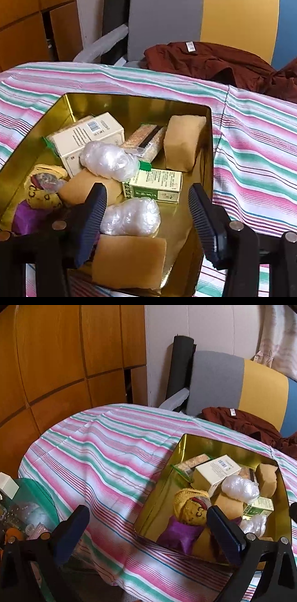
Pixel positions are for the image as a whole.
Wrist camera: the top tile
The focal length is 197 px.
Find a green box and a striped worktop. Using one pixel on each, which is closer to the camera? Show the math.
Green box: pixel (154, 187), depth ≈ 22.8 cm
Striped worktop: pixel (296, 161), depth ≈ 28.6 cm
Depths: 22.8 < 28.6
Closer: green box
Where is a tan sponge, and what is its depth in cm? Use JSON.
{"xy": [129, 260], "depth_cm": 15.6}
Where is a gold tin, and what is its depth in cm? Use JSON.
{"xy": [138, 103], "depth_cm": 34.1}
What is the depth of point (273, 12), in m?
0.659
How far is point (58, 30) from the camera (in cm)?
104.2
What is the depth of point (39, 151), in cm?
30.8
